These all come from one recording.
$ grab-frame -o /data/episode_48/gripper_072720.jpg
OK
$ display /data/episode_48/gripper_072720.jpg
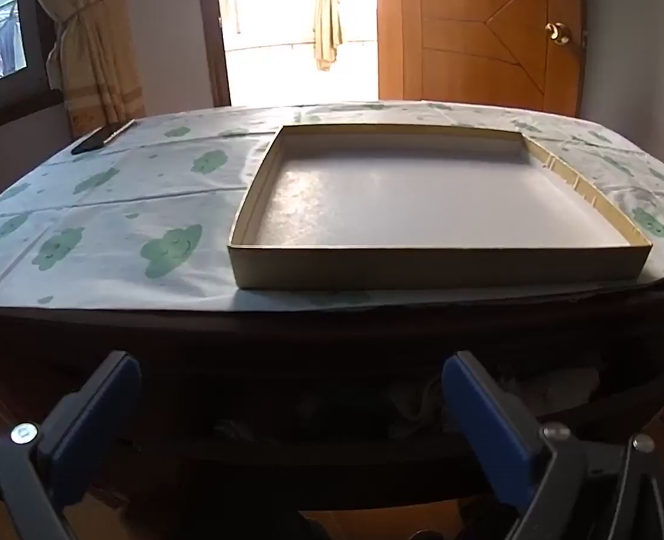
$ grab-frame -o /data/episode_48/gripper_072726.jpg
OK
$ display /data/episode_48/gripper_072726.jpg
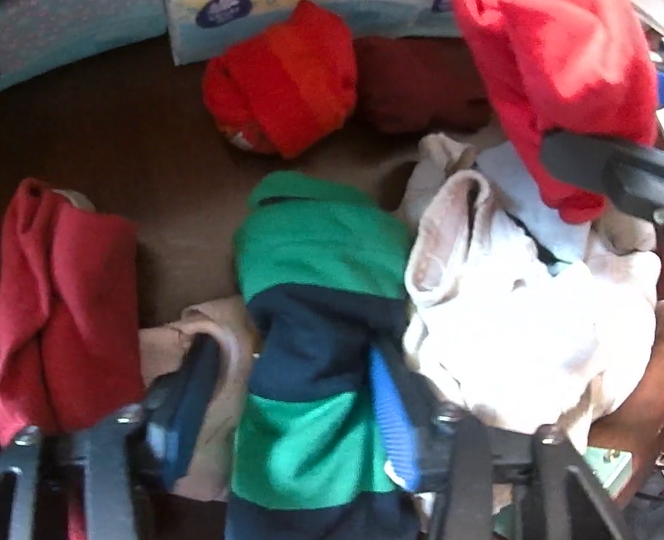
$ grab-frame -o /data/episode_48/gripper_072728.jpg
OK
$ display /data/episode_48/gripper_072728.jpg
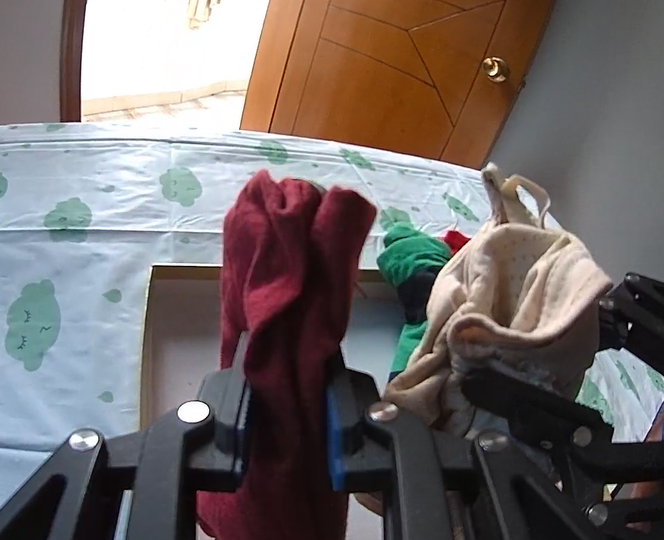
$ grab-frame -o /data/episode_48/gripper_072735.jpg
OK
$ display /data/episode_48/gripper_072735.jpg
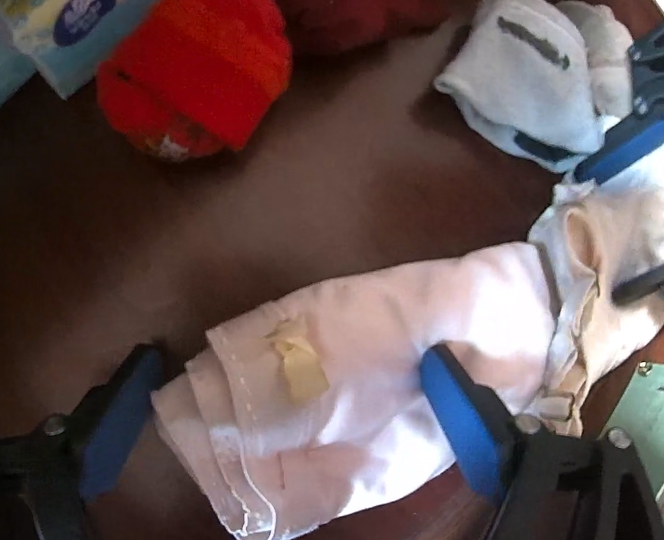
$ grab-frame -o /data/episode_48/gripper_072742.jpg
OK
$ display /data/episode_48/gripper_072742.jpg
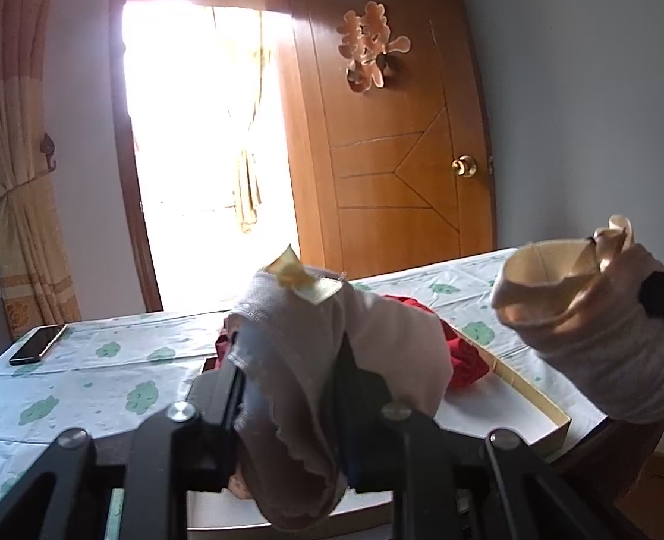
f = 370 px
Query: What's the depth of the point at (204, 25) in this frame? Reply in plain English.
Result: From the lens, the point at (204, 25) is about 238.3 cm away.
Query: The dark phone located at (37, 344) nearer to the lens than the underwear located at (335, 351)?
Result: no
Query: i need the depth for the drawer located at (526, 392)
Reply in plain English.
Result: In this image, the depth of the drawer located at (526, 392) is roughly 29.6 cm.
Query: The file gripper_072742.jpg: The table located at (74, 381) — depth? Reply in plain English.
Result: The camera is separated from the table located at (74, 381) by 39.8 cm.
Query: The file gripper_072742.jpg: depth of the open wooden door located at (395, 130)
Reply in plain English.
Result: The scene depth at the open wooden door located at (395, 130) is 114.5 cm.
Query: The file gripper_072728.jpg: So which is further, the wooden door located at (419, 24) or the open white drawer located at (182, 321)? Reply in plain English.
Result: Ranking the wooden door located at (419, 24) and the open white drawer located at (182, 321) by depth, the farther comes out as the wooden door.
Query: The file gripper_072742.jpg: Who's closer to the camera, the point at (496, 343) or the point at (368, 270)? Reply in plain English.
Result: From the camera's viewpoint, the closer of the point at (496, 343) and the point at (368, 270) is the point at (496, 343).
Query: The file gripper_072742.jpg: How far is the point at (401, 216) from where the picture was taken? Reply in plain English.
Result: The distance between the camera and the point at (401, 216) comes out to 122.9 cm.
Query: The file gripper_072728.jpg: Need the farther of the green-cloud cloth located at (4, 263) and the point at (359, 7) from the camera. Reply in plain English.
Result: Of the green-cloud cloth located at (4, 263) and the point at (359, 7), the more distant from the viewpoint is the point at (359, 7).
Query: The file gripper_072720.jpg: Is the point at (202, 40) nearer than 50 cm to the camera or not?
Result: no
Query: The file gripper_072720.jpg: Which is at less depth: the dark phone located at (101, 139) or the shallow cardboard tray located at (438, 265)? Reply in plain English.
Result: Checking the dark phone located at (101, 139) against the shallow cardboard tray located at (438, 265), the one with less depth is the shallow cardboard tray.
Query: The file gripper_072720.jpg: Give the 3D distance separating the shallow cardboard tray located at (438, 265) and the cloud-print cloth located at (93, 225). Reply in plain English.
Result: As the crow flies, the shallow cardboard tray located at (438, 265) to the cloud-print cloth located at (93, 225) is 28.3 cm.
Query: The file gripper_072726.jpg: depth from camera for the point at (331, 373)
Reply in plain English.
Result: The distance from the camera to the point at (331, 373) is 11.2 cm.
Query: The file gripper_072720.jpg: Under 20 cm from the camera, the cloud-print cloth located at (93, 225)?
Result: no
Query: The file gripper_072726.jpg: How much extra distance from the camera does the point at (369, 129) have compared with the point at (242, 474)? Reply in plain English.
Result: With the point at (242, 474) set to zero depth, the point at (369, 129) sits at 11.8 cm.
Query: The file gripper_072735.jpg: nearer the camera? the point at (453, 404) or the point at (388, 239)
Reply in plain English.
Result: Between the point at (453, 404) and the point at (388, 239), the lens is nearest to the point at (453, 404).
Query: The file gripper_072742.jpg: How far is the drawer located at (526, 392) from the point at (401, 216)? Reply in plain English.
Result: The distance separating the drawer located at (526, 392) and the point at (401, 216) is roughly 98.1 cm.
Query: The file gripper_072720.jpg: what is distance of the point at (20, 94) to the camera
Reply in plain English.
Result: The range from the camera to the point at (20, 94) is 74.7 cm.
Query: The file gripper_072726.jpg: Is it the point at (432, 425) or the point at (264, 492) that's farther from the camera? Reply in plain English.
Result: Comparing the point at (264, 492) and the point at (432, 425), the more distant object is the point at (264, 492).
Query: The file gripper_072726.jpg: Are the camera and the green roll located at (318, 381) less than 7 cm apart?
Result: no
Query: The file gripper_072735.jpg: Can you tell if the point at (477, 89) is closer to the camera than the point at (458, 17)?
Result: yes
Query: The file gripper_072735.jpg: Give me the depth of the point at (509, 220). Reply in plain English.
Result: From the lens, the point at (509, 220) is about 16.6 cm away.
